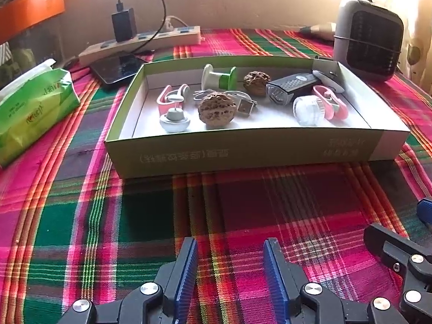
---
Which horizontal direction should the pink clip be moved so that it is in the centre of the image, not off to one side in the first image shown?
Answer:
left
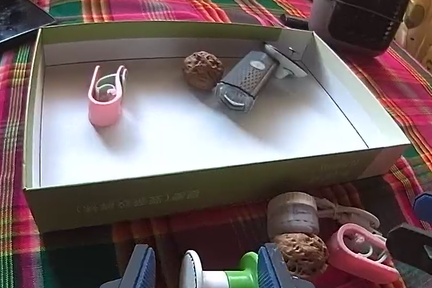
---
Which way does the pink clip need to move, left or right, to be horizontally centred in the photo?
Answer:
right
